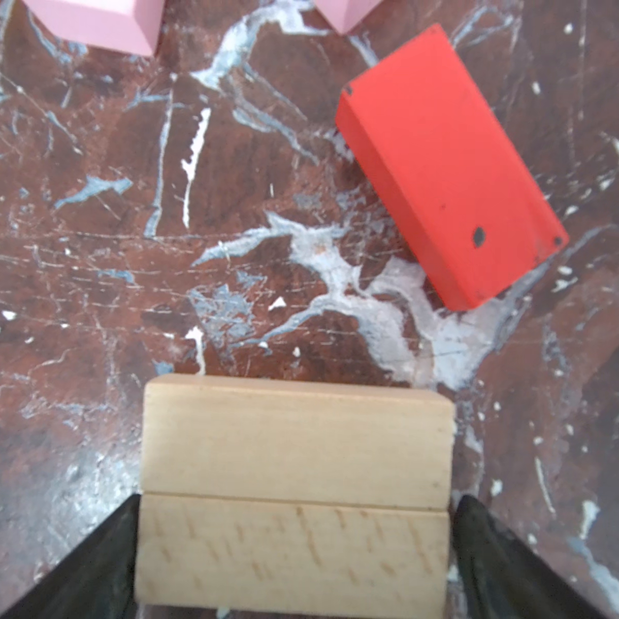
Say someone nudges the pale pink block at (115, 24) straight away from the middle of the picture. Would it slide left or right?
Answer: Left.
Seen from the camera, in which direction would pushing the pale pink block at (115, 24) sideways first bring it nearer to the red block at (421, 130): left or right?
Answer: Right.
